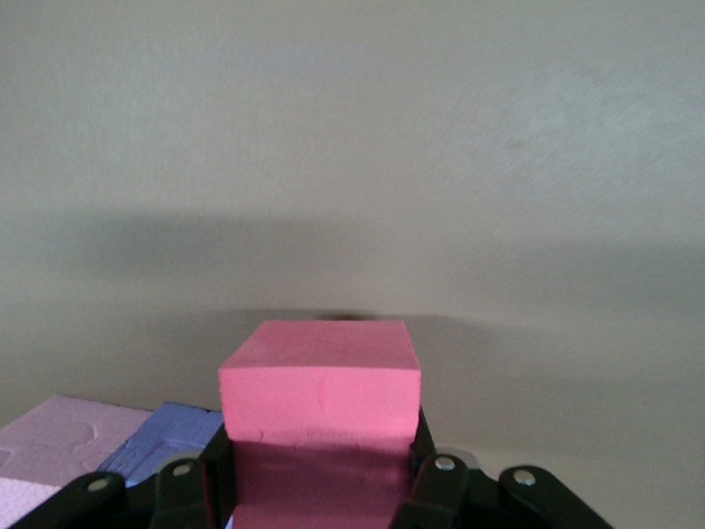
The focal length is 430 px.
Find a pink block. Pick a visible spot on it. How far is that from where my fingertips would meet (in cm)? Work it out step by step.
Where the fingertips would meet: at (327, 421), depth: about 16.4 cm
Pink block: at (322, 396), depth: about 12.2 cm
Forward = object depth - fingertip depth = 12.2 - 16.4 = -4.2 cm
Right of the fingertips: about 0.1 cm
Down from the fingertips: about -2.3 cm
Distance = sqrt(forward^2 + right^2 + down^2) = sqrt((-4.2)^2 + 0.1^2 + (-2.3)^2) = 4.8 cm
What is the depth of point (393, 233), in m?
0.206
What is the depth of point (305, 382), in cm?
12.1
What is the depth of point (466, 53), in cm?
18.9
